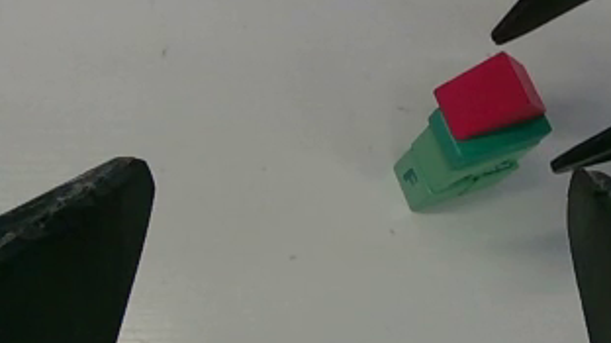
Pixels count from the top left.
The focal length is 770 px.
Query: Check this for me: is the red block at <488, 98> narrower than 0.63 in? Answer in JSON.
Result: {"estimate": false}
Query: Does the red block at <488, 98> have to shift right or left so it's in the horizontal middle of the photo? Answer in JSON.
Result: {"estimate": "left"}
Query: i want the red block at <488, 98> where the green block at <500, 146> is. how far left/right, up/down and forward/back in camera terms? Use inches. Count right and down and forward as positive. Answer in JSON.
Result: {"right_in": 0, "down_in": 1, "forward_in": 1}
